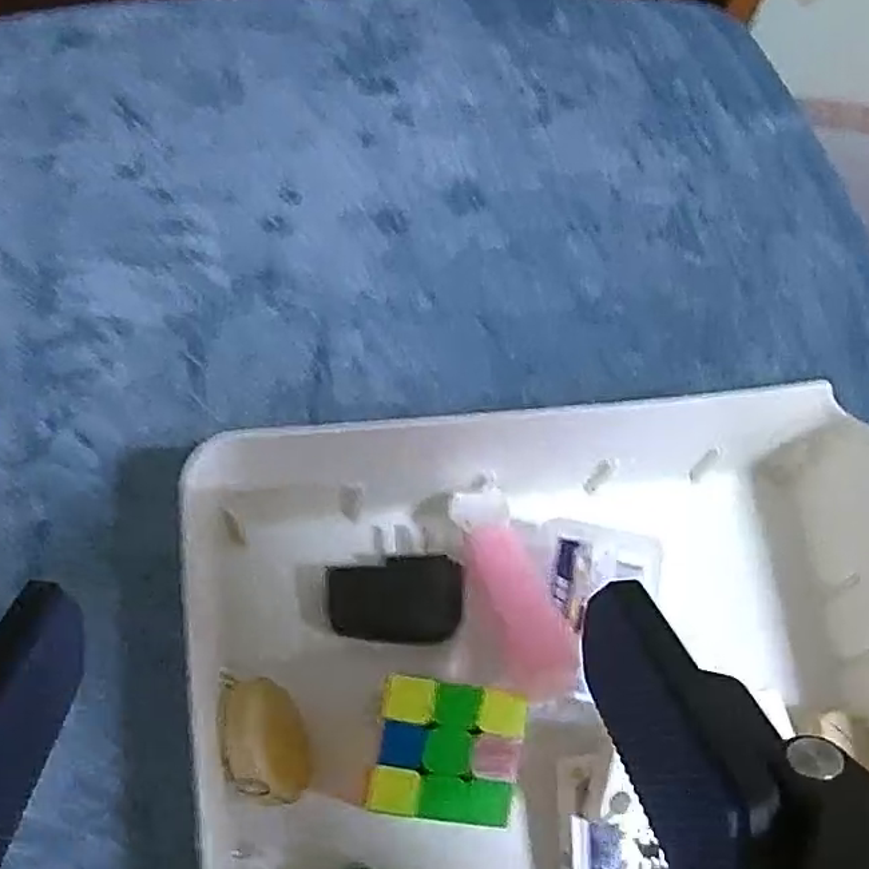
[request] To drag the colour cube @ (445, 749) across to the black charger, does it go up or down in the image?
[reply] Up
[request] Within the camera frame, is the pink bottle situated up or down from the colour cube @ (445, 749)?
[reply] Up
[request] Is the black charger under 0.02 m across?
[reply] No
